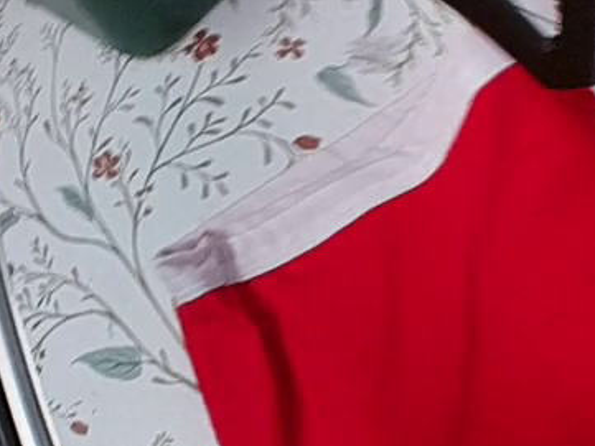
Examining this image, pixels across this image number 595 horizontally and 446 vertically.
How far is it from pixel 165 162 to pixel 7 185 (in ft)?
0.300

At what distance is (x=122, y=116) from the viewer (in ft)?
0.874

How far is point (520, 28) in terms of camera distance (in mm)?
120

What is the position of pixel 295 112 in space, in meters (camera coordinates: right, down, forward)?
(-0.001, -0.049, 0.249)

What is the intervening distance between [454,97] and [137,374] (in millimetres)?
174

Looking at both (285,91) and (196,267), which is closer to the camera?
(196,267)

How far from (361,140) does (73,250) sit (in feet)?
0.453

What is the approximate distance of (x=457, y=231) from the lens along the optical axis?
20.3cm

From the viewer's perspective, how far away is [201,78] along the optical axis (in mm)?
266

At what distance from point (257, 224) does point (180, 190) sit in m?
0.043

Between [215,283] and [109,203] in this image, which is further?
[109,203]

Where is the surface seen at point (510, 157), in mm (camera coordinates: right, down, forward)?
(78, -25, 197)

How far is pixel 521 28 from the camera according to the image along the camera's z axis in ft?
0.396

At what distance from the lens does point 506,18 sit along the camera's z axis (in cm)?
11.9

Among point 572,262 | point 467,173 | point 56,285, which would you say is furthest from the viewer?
point 56,285

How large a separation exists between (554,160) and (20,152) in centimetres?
25.3

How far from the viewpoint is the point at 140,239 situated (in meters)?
0.239

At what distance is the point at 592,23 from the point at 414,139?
12.5cm

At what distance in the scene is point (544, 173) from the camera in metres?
0.191

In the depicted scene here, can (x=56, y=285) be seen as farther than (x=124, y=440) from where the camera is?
Yes

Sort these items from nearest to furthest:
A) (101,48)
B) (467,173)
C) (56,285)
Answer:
(467,173) < (56,285) < (101,48)

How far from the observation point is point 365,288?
210 mm

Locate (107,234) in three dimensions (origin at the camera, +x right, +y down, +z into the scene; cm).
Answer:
(-8.5, 0.4, 24.4)
